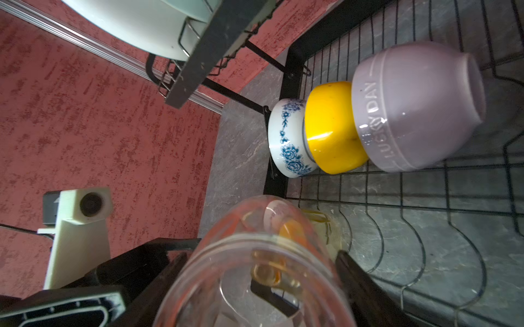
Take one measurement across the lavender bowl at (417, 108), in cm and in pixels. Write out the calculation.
Real size ≈ 9.6 cm
Edges: (406, 43), (431, 164)
Apparent size = √((431 - 406)² + (164 - 43)²) = 124 px
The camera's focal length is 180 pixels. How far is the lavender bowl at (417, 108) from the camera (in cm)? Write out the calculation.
Distance from the camera = focal length × real size / apparent size = 180 × 9.6 / 124 = 13.9 cm
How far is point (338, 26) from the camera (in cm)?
31.5
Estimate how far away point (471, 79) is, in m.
0.13
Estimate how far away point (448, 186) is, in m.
0.19
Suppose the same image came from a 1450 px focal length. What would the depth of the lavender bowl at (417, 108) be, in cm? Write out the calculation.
Distance from the camera = focal length × real size / apparent size = 1450 × 9.6 / 124 = 112.3 cm
